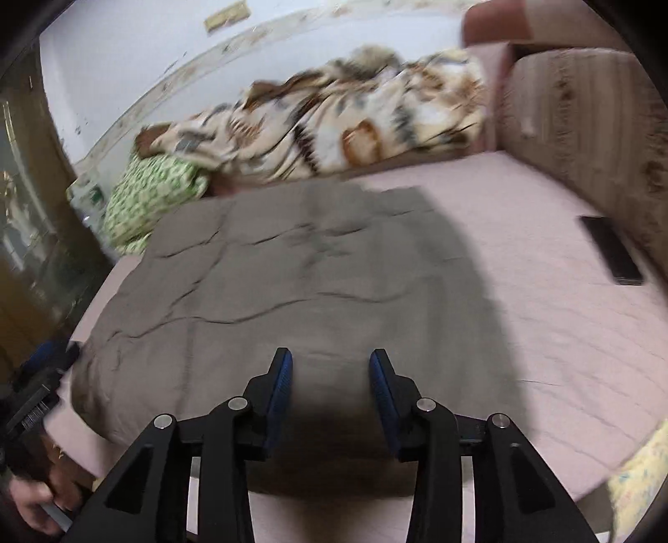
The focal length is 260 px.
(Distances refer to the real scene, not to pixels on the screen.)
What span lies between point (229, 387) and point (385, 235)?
0.161m

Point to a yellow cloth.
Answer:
(638, 472)

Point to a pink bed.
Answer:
(563, 334)

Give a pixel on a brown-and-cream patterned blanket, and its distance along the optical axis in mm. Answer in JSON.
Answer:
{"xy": [355, 125], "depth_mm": 532}

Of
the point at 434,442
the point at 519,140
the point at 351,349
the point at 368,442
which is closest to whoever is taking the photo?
the point at 434,442

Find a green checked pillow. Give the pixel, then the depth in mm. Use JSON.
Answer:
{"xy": [150, 192], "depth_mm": 577}

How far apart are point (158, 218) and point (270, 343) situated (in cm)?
74.5

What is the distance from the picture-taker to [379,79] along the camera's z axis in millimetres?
566

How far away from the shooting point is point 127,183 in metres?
0.616

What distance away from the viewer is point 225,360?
14.4cm

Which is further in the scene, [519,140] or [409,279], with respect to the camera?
[519,140]

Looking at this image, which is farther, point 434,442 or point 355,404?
point 355,404

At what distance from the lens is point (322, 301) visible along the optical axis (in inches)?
6.48

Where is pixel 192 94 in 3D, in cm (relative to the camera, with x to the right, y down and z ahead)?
(-52.9, -74.6, 66.8)

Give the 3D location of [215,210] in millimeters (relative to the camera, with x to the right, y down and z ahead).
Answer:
(-130, -88, 260)

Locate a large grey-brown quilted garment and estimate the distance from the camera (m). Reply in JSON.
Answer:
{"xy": [292, 284], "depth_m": 0.178}

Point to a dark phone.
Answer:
[611,250]

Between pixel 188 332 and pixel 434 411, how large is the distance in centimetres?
16.5

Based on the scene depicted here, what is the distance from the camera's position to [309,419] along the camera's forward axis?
11.6 centimetres

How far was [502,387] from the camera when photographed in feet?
0.356

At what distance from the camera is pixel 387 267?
0.588 ft

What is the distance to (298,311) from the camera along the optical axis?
16.2 cm

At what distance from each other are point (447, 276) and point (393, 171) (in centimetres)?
49.8
